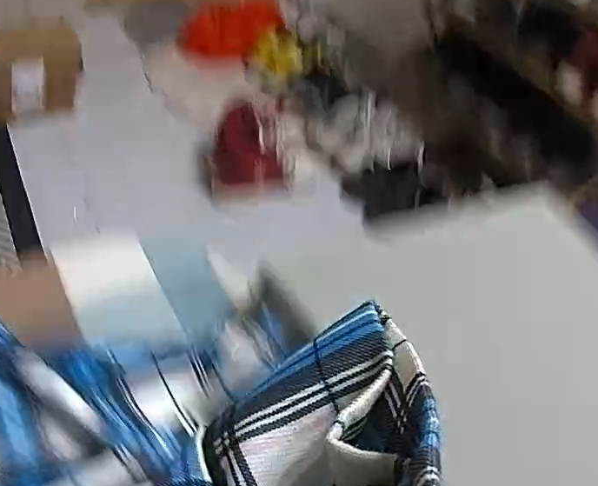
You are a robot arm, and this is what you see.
Distance from camera to the spot at pixel column 307, row 157: does it exceed 30 inches? yep
Let me know the depth of the spot at pixel column 6, row 86. [inches] ~40.0 inches
How far is the spot at pixel column 349, row 109 from me, looking through this camera? [inches] ~46.3 inches
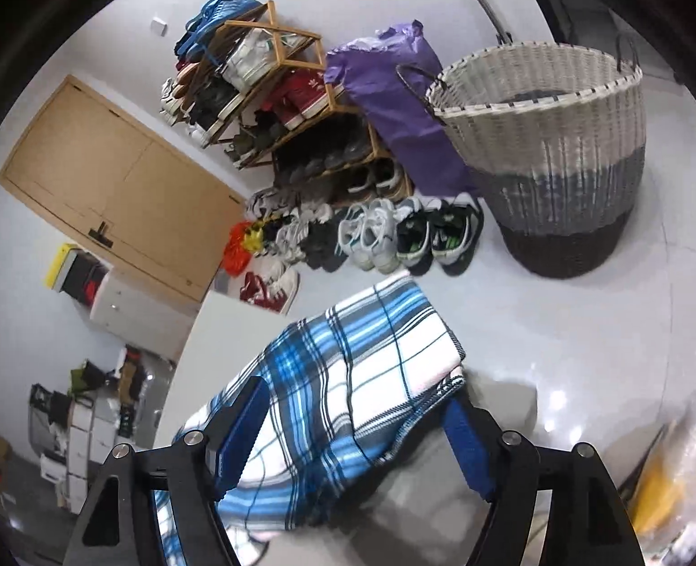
Distance from camera to the spot at pixel column 211, row 259: does it exceed 50 inches? yep
Let me know the depth of the spot at pixel column 503, row 255. [inches] ~23.0 inches
How far is the spot at pixel column 159, row 395 from me, looking through this camera? [inches] ~40.2 inches
